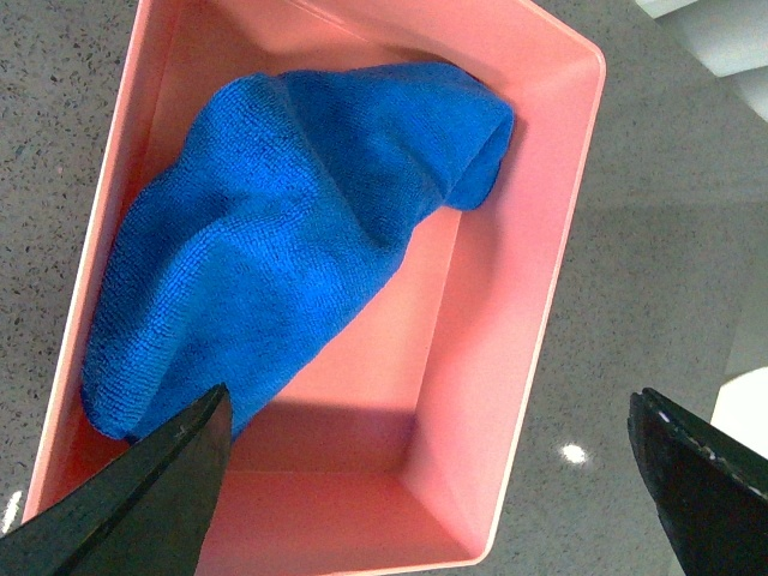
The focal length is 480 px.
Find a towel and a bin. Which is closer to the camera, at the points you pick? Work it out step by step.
Towel: pixel (252, 251), depth ≈ 21.7 cm
Bin: pixel (372, 471), depth ≈ 35.5 cm
Compare the depths: 21.7 < 35.5
Closer: towel
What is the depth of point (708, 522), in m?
0.078
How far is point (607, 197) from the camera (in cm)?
44.5
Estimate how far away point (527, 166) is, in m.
0.306
